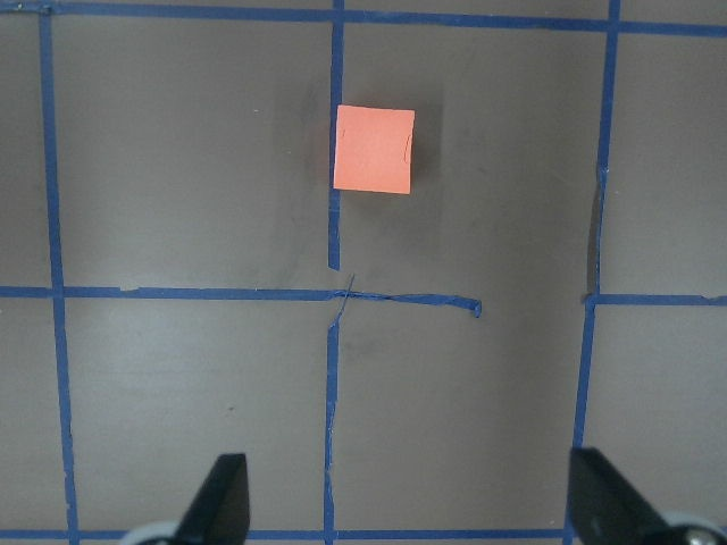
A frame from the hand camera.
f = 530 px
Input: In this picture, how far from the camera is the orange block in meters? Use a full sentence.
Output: The orange block is at a depth of 0.409 m.
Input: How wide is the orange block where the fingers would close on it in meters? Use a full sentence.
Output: A gripper closing on the orange block needs an opening of about 0.057 m.
